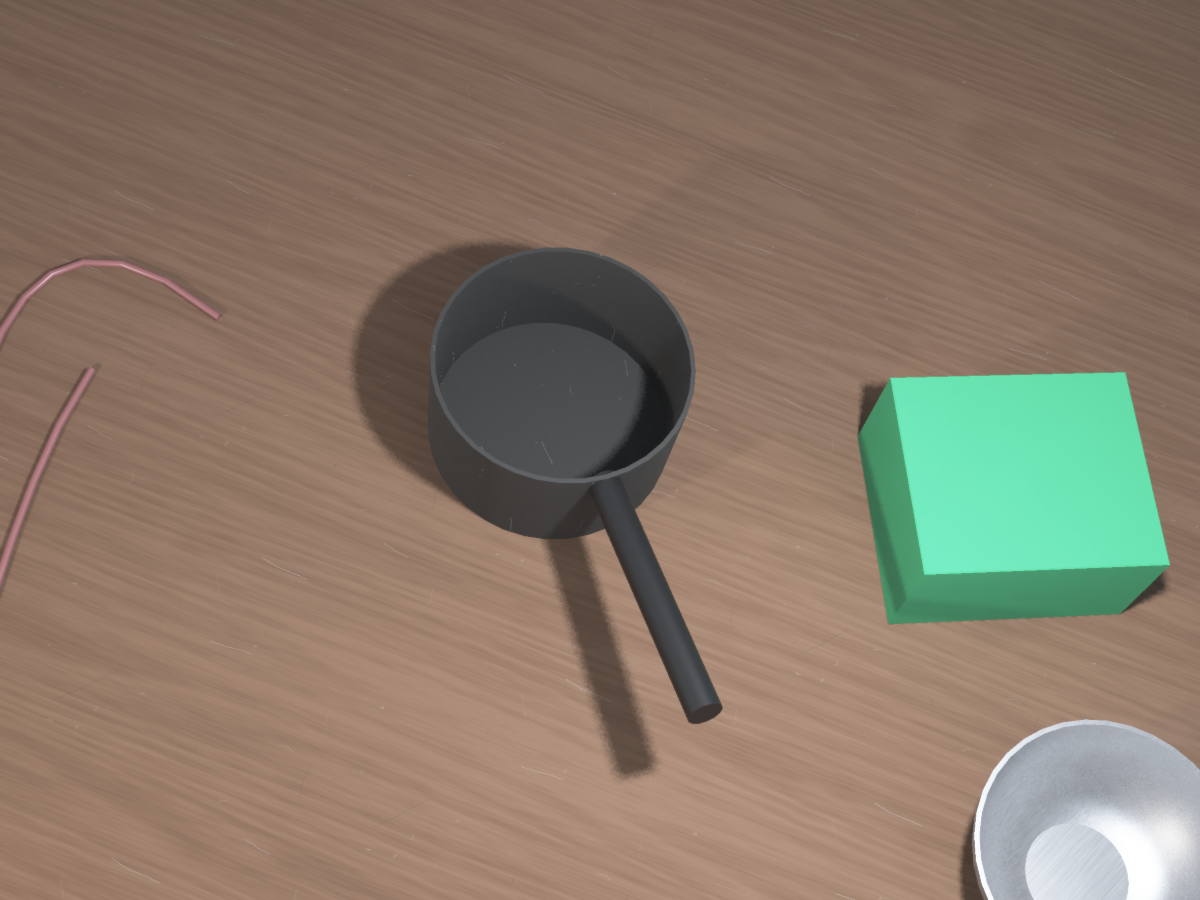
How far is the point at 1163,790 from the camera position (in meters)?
1.213

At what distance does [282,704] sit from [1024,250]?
0.634 metres

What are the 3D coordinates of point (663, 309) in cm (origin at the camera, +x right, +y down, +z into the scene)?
(4.2, -9.2, 125.8)

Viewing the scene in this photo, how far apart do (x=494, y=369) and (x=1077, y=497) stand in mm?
397

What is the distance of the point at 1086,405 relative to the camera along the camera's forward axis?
126.2 cm

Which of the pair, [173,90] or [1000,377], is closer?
[1000,377]

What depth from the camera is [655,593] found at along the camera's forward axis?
3.754ft

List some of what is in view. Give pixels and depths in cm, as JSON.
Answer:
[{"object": "pot", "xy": [569, 408], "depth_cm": 131.1}]

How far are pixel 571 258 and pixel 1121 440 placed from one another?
0.378 meters

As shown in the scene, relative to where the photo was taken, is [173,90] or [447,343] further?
[173,90]

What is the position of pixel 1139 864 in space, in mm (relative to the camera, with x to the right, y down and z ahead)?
(342, 263, 1218)

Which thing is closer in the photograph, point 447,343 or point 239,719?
point 239,719

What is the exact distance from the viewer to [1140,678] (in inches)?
50.42

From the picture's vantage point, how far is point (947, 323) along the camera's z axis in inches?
54.44

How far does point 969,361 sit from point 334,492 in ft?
1.508

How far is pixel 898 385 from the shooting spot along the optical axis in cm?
125.1

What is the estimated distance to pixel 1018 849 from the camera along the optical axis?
3.981 ft

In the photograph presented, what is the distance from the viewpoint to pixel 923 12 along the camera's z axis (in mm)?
1504
